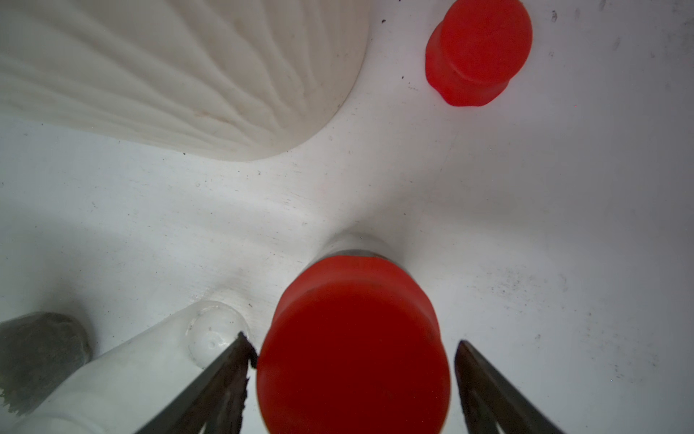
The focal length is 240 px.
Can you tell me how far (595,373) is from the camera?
204 millimetres

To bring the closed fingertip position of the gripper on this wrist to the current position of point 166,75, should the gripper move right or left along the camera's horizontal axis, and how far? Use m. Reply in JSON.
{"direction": "left", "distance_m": 0.055}

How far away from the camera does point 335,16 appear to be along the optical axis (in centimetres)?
10.5

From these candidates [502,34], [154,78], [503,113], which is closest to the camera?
[154,78]

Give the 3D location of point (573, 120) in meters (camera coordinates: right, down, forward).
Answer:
(0.183, -0.073, 0.199)

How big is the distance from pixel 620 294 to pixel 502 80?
0.633ft

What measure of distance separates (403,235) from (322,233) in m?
0.069

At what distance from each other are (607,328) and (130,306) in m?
0.412

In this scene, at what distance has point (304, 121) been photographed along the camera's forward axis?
0.166m

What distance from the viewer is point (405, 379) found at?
3.01 inches

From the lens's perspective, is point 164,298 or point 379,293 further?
point 164,298

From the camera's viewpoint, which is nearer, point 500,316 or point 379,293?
point 379,293

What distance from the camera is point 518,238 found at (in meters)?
0.203

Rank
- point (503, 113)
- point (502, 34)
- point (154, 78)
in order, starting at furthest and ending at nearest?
point (503, 113) > point (502, 34) > point (154, 78)

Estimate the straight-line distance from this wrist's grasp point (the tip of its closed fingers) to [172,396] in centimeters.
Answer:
11.3

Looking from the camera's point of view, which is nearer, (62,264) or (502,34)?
(502,34)

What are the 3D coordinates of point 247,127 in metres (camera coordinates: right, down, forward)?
(-0.055, -0.044, 0.130)

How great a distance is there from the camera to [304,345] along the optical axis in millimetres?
78

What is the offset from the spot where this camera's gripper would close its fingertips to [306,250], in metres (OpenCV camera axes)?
(-0.037, -0.023, 0.114)

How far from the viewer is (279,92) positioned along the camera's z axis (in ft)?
0.377

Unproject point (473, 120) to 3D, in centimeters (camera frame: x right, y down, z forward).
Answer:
(10.3, -7.3, 20.2)

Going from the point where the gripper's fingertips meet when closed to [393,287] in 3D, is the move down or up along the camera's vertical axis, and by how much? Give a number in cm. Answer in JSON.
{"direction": "up", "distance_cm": 2.8}

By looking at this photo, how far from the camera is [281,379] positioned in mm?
79

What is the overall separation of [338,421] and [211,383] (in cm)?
4.0

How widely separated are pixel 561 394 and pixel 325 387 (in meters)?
0.244

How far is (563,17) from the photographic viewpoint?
0.648 feet

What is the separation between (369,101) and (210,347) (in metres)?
0.242
